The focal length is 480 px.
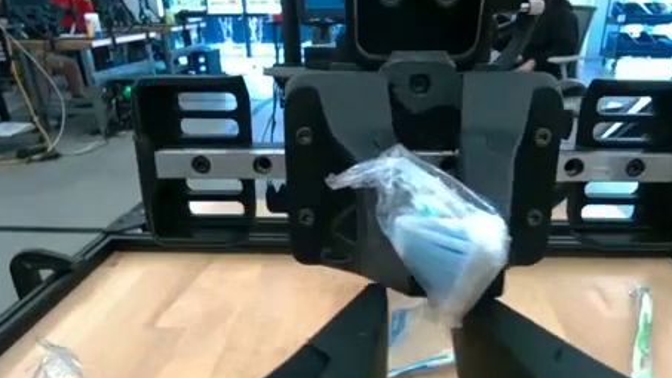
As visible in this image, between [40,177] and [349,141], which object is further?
[40,177]

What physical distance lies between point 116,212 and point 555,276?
279.6 centimetres

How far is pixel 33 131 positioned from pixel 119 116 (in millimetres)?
688

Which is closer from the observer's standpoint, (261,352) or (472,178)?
(472,178)

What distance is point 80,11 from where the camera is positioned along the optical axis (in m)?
4.388

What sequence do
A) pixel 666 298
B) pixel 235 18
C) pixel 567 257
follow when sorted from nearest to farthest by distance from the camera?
pixel 666 298 → pixel 567 257 → pixel 235 18

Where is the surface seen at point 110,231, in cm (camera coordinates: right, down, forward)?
(-29.3, 5.7, 64.7)

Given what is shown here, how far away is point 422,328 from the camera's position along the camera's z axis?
1.525 ft

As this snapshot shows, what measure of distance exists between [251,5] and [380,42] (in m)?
5.430

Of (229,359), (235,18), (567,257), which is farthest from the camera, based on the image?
(235,18)

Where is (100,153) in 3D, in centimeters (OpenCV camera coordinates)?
(-188.5, -28.0, 401.5)

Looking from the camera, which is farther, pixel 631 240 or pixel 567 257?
pixel 567 257

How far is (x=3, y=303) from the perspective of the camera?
6.752 ft

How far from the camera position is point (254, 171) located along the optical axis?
0.157 metres

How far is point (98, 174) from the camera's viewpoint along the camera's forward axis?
3.553 meters

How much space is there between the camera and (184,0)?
5.213 meters

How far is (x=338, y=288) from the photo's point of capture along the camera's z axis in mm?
538

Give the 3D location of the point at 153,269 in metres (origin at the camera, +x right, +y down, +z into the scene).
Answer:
(-0.220, 0.098, 0.594)

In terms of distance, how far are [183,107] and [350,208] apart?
0.068 meters

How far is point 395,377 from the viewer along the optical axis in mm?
403

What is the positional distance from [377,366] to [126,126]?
4906mm

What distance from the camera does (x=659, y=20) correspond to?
422.3 cm

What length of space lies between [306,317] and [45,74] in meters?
4.327
